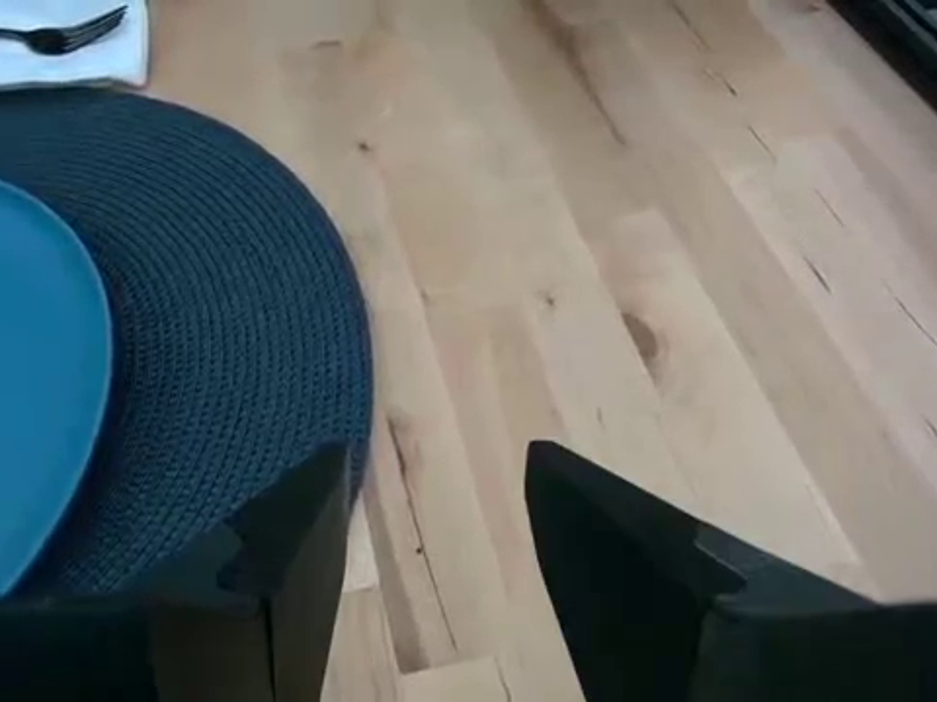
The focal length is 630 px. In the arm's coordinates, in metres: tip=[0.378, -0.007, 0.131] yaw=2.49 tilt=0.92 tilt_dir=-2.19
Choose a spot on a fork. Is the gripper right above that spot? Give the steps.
Fork: pixel (53, 39)
Where the gripper would land: (418, 612)
Offset right in the picture ~ -0.215 m
Offset up in the picture ~ 0.325 m
Picture right, in the arm's axes = (cos(yaw), sin(yaw)) = (cos(2.49), sin(2.49)) = (-0.795, 0.606)
Picture up, in the arm's axes = (-sin(yaw), cos(yaw)) = (-0.606, -0.795)
Move = offset right * picture right + offset up * picture up = -0.215 * (-0.795, 0.606) + 0.325 * (-0.606, -0.795) = (-0.026, -0.389) m
New position = tip + move = (0.378, -0.007) + (-0.026, -0.389) = (0.352, -0.396) m
Length of the move = sqrt((-0.026)**2 + (-0.389)**2) = 0.390 m
Lined up (within 0.02 m)? 0.390 >= 0.02, so no
